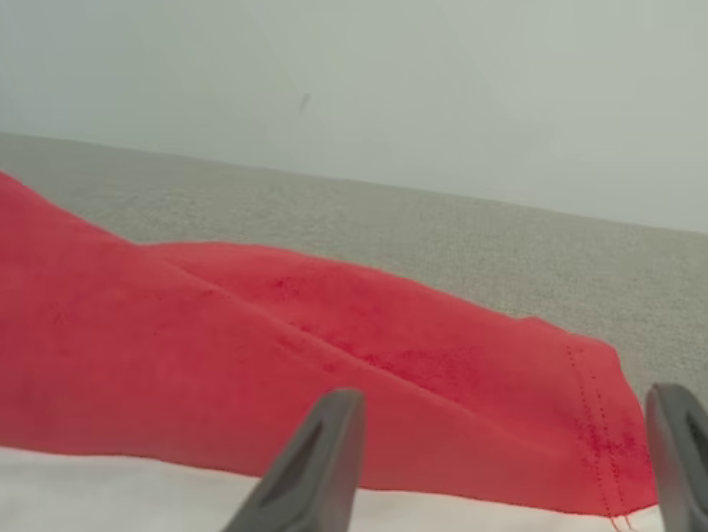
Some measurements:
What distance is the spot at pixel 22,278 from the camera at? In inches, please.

About 8.4 inches

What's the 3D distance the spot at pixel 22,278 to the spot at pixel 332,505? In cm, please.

About 14.9 centimetres

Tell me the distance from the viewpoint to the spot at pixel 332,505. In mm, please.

About 91 millimetres

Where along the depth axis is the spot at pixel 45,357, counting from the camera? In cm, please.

About 20.3 centimetres

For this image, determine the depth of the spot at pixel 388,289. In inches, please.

About 9.7 inches

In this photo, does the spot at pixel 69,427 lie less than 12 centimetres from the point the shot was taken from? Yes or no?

No

